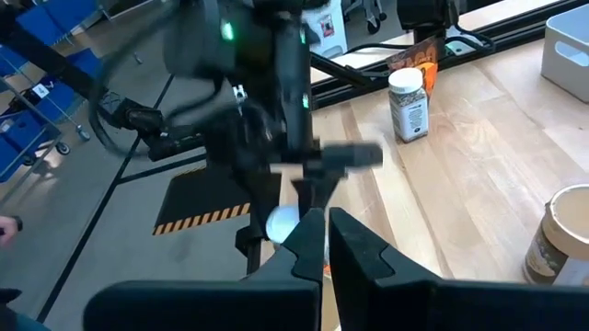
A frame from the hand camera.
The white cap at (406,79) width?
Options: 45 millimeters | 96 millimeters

45 millimeters

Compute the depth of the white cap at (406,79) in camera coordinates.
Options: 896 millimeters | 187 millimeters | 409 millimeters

409 millimeters

